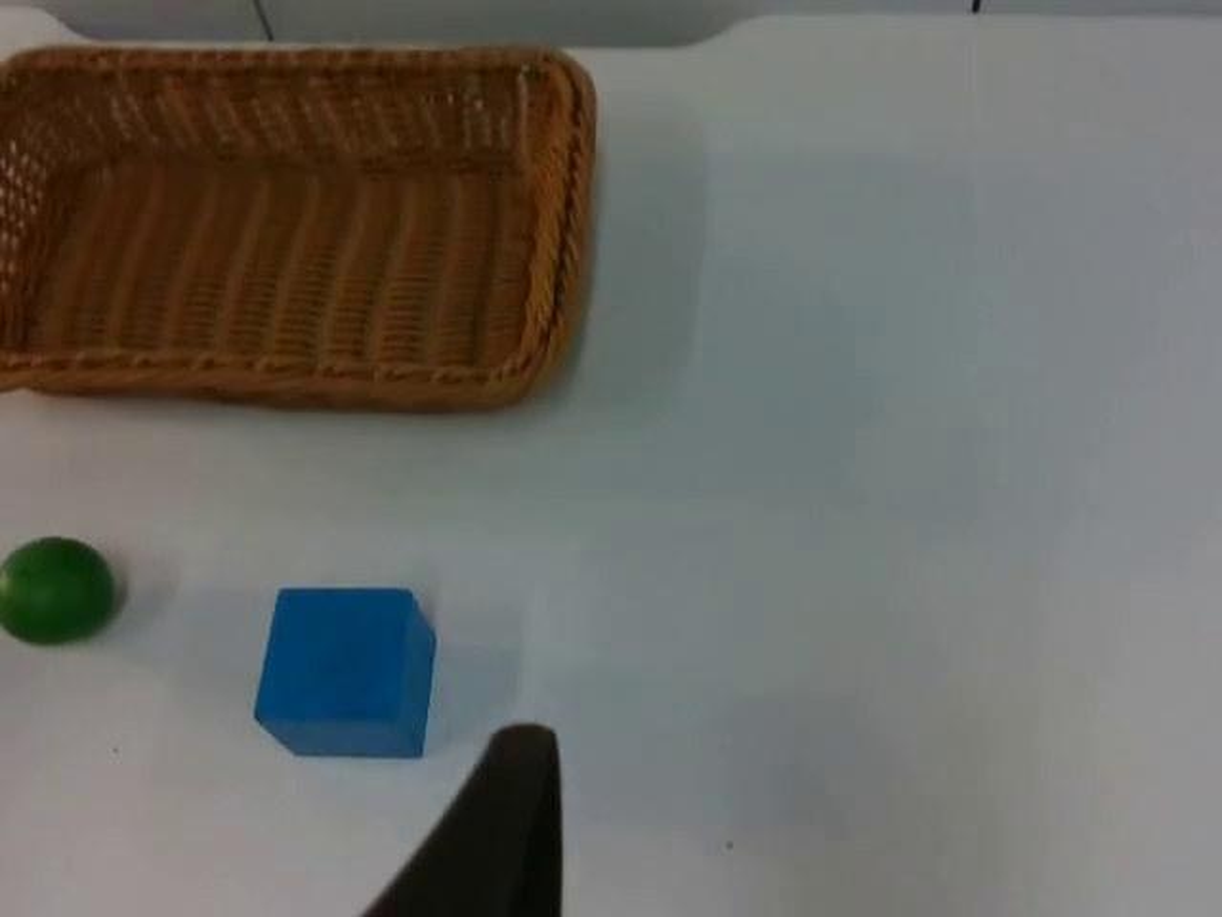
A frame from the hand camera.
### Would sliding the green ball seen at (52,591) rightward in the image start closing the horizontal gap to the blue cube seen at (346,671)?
yes

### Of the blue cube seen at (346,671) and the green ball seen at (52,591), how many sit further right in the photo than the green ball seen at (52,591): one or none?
one

